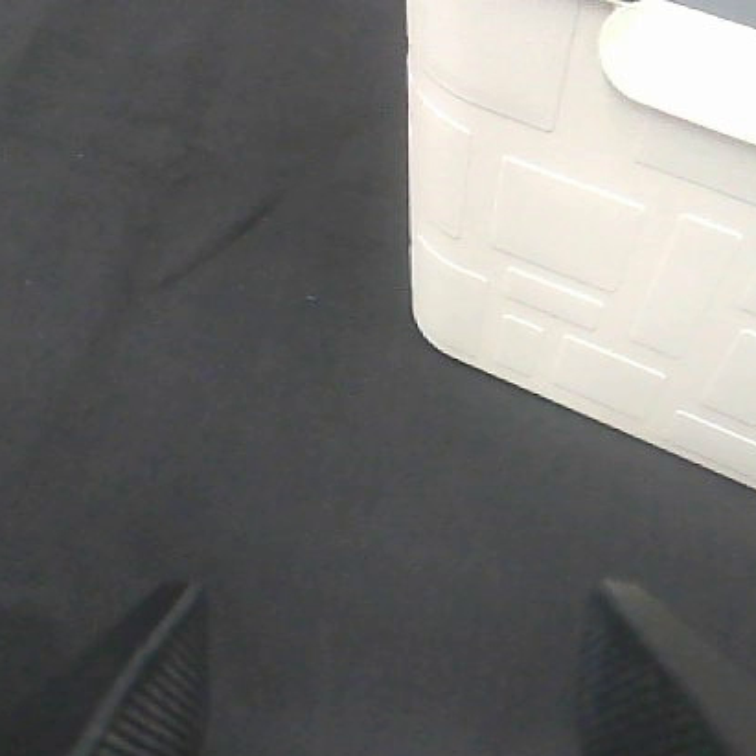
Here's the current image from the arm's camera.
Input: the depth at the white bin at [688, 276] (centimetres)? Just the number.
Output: 28.3
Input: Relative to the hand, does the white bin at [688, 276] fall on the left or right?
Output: right
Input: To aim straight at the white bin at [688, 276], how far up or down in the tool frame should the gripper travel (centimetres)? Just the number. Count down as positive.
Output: -1.0
